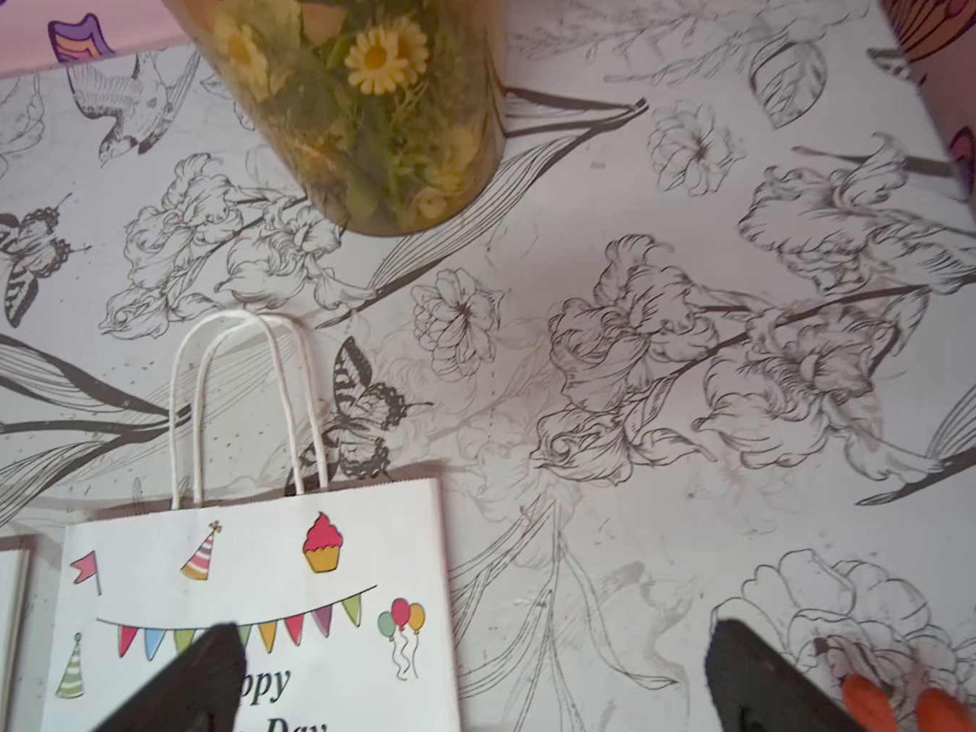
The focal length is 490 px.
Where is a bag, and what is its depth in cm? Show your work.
Location: (324, 569)
Edge pixels: (67, 563), (445, 563)
Span in the image = 445 - 67 = 378 px
Physical span ~ 20.9 cm
Depth = focal length * physical span / span in the image = 490 * 20.9 / 378 = 27.1 cm
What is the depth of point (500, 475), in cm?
26.0
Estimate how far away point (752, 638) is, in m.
0.086
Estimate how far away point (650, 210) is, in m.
0.294
